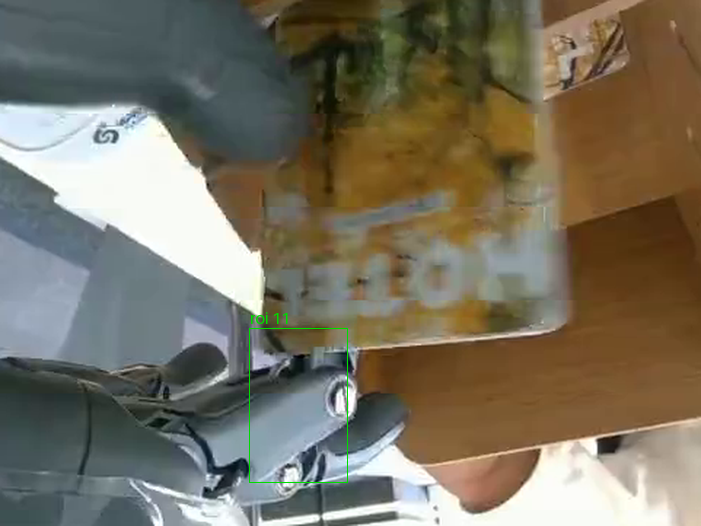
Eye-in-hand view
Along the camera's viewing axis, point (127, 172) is 11 inches out.
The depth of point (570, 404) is 7 inches.
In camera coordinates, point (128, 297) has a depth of 56 inches.
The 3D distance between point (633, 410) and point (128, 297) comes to 55 inches.
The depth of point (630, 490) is 26 inches.
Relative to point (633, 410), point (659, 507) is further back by 18 inches.
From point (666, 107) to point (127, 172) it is 8 inches.
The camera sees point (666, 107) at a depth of 6 inches.
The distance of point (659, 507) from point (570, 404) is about 22 inches.
